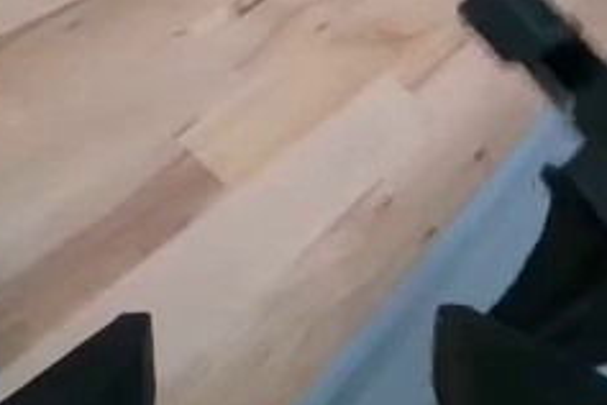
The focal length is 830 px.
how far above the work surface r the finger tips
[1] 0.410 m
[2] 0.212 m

[2]

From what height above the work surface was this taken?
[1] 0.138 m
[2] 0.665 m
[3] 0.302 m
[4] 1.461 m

[3]

